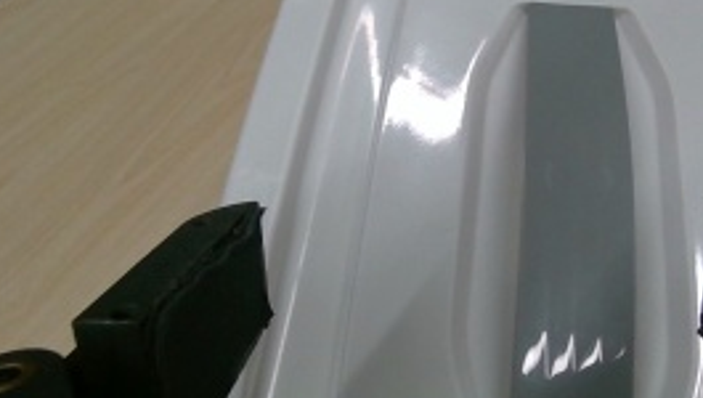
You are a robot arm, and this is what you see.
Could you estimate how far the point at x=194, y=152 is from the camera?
0.326 meters
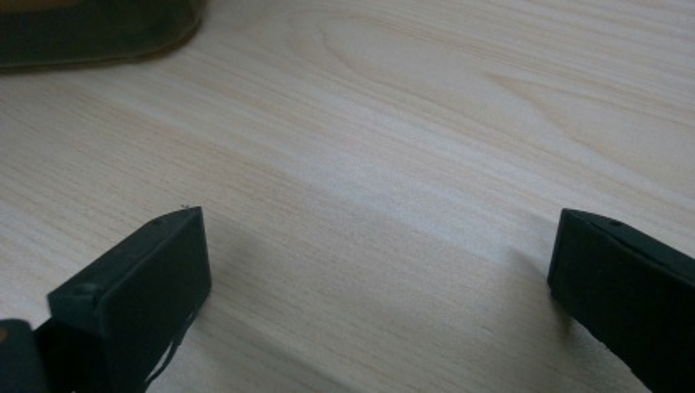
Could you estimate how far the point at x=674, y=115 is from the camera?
0.126 meters
